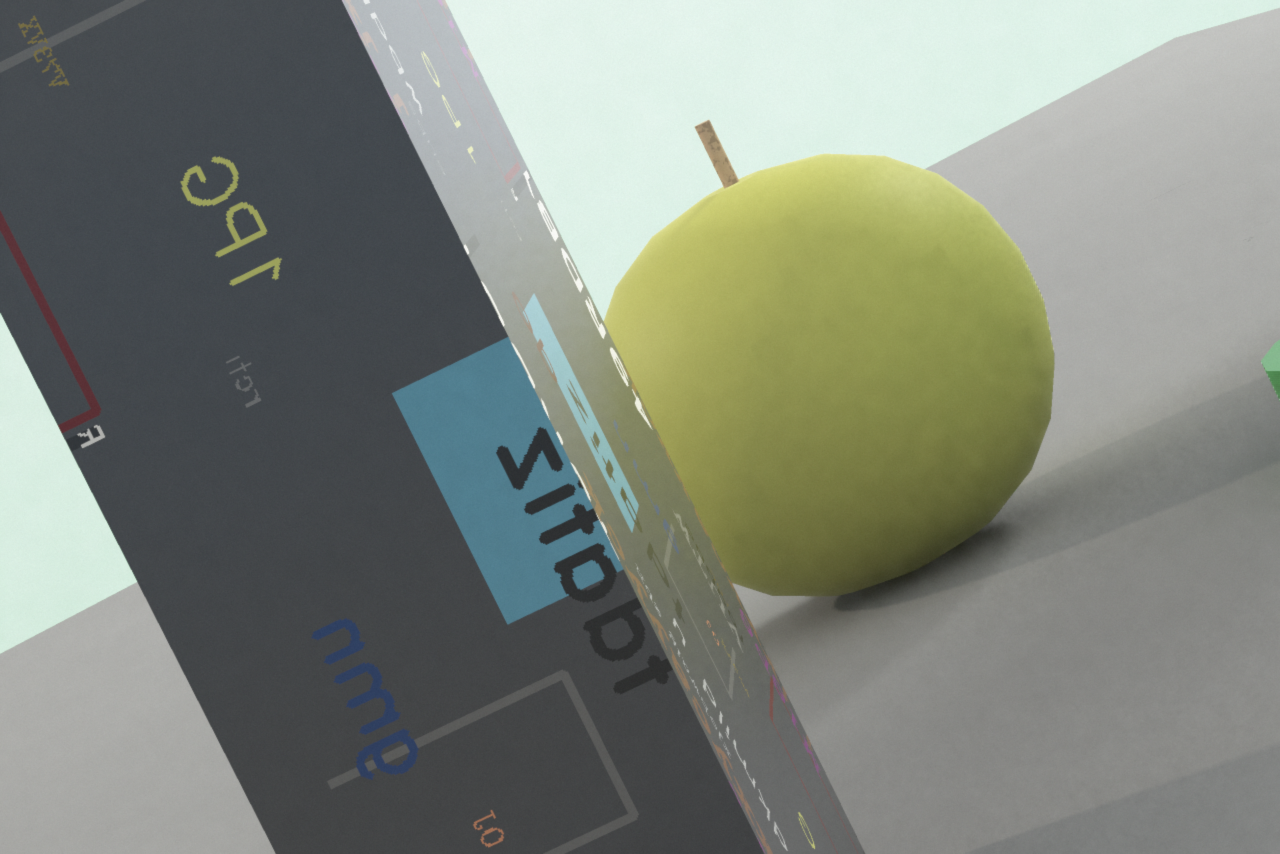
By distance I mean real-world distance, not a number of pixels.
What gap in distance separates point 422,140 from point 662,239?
24.9 centimetres

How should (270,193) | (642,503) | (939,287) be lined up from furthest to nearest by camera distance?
1. (939,287)
2. (642,503)
3. (270,193)

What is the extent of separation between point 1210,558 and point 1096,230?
1.263 ft

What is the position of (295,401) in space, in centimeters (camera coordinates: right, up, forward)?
(-3.0, 0.2, 35.5)

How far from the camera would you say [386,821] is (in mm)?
360

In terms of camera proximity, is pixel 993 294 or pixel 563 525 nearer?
pixel 563 525

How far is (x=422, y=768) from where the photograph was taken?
35.9 cm

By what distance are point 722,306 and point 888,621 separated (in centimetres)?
5.1

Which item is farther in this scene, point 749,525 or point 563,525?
point 749,525

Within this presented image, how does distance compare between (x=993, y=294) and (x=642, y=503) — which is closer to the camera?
(x=642, y=503)

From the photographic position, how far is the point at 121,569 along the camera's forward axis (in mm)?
3331

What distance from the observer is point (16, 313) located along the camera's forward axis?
35.5 cm

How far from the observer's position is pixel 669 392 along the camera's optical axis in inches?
23.34

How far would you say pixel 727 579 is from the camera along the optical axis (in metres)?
0.441

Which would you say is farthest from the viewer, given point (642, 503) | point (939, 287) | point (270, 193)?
point (939, 287)

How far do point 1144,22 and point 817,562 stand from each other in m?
2.935

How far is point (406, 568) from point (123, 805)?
1.384ft

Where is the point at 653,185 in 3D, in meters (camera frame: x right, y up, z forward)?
(0.011, 0.199, 3.406)

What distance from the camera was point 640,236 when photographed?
11.172 ft

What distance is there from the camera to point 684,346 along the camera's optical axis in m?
0.591

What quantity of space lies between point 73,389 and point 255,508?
0.061 ft

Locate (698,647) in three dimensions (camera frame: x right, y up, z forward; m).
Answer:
(0.005, -0.020, 0.384)

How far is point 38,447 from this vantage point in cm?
331.6
